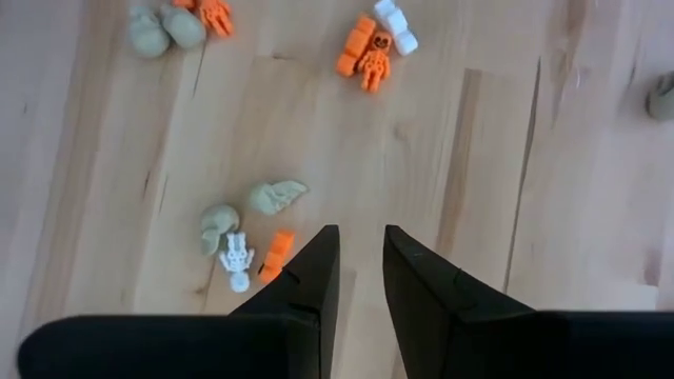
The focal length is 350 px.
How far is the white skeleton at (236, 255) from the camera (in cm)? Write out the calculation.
Physical span ≈ 3.2 cm
Edge pixels: (231, 288), (240, 233)
Span in pixels = √((240 − 231)² + (288 − 233)²) = 56 px
Depth = focal length × physical span / span in pixels = 350 × 3.2 / 56 = 20.0 cm
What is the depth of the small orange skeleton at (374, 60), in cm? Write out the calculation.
Physical span ≈ 3.5 cm
Edge pixels: (373, 92), (375, 33)
Span in pixels = √((375 − 373)² + (92 − 33)²) = 59 px
Depth = focal length × physical span / span in pixels = 350 × 3.5 / 59 = 20.8 cm
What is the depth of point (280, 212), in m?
0.211
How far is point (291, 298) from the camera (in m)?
0.063
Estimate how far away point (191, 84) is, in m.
0.219
